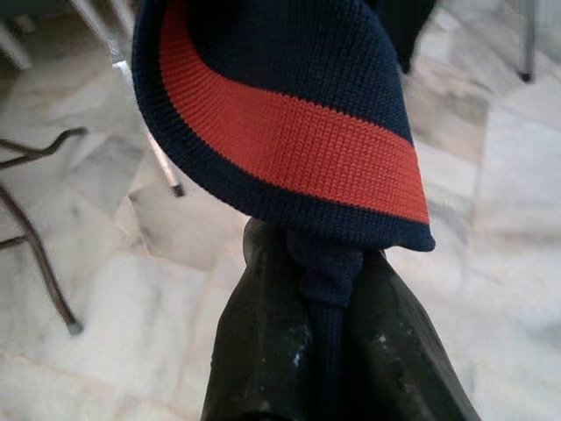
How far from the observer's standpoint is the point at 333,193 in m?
0.059

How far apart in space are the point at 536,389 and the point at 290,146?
842 mm

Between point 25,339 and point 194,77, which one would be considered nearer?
point 194,77

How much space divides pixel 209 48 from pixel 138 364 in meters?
0.824

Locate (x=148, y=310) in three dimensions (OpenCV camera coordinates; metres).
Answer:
(-0.308, 0.225, 0.800)

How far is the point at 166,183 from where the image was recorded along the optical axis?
94.6 cm

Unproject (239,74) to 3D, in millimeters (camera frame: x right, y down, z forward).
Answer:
(-9, -27, 69)

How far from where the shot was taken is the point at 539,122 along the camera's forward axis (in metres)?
0.961

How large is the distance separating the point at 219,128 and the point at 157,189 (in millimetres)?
932

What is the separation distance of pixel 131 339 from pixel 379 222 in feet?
2.768

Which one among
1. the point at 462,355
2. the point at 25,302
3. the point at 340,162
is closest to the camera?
the point at 340,162

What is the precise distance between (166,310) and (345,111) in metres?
0.821

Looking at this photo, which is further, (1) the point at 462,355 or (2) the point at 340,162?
(1) the point at 462,355

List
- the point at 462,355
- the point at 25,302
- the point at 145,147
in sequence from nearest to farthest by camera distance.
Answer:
the point at 462,355
the point at 25,302
the point at 145,147

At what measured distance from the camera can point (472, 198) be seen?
0.874 m

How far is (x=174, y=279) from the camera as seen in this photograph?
0.827 metres

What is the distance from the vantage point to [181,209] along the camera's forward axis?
0.908 m

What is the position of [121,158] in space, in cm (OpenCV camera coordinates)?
(-46.3, -14.8, 100.1)

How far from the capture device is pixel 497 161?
0.914 m

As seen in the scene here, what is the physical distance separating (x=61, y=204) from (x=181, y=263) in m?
0.390

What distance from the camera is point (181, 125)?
6.7cm

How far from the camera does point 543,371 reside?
2.241ft

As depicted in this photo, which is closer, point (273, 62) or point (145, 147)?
point (273, 62)
